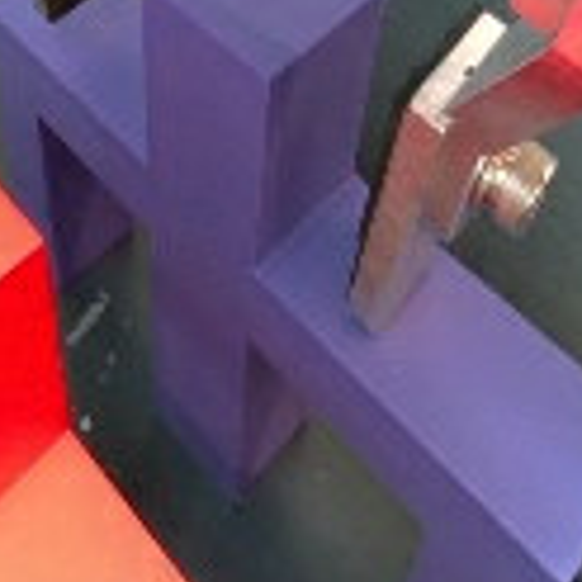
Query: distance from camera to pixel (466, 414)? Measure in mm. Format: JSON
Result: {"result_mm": 129}
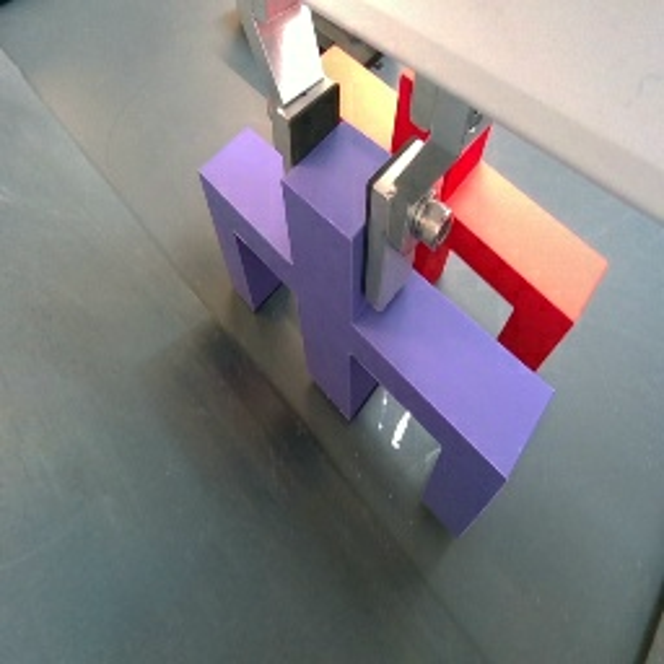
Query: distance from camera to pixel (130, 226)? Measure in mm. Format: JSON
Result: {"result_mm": 236}
